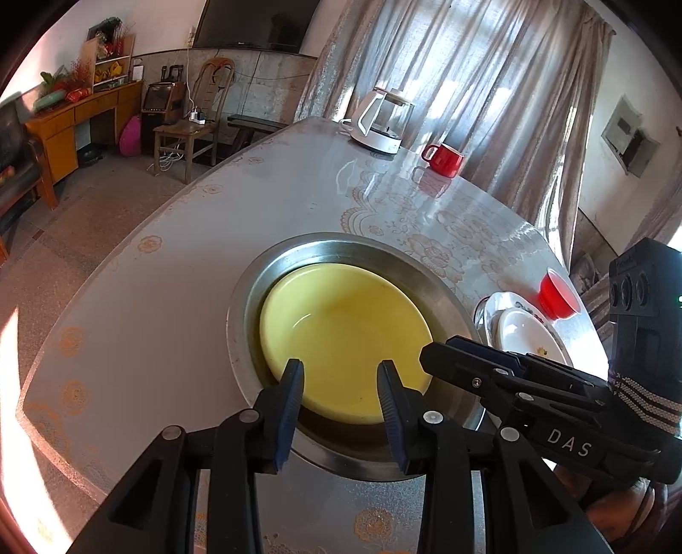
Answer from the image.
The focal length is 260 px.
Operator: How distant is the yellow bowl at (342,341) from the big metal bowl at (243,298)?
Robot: Roughly 3.4 in
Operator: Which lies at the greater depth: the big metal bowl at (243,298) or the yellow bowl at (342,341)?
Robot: The yellow bowl
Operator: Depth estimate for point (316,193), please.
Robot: Roughly 13.4 in
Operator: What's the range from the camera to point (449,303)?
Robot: Roughly 7.9 in
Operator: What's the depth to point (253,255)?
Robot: Roughly 9.1 in
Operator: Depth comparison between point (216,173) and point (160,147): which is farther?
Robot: Point (160,147)
